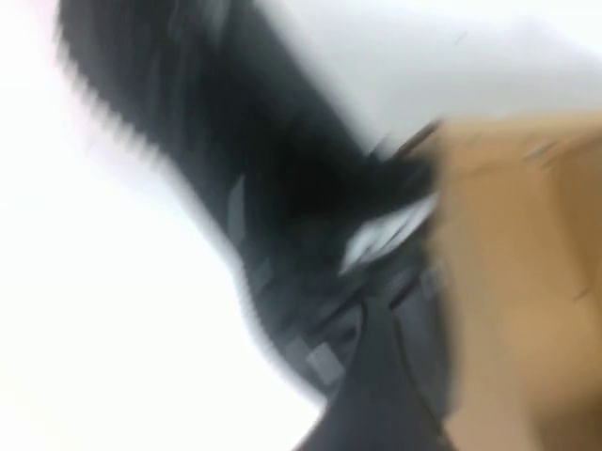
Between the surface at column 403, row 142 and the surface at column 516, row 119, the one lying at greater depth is the surface at column 403, row 142.
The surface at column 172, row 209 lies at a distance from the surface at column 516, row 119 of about 10.7 inches.
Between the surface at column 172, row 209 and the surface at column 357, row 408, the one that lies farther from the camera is the surface at column 172, row 209.
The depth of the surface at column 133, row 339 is 16.6 inches.
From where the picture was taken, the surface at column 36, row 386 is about 15.6 inches away.
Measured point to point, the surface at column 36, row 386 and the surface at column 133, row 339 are 2.8 inches apart.
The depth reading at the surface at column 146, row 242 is 17.3 inches.
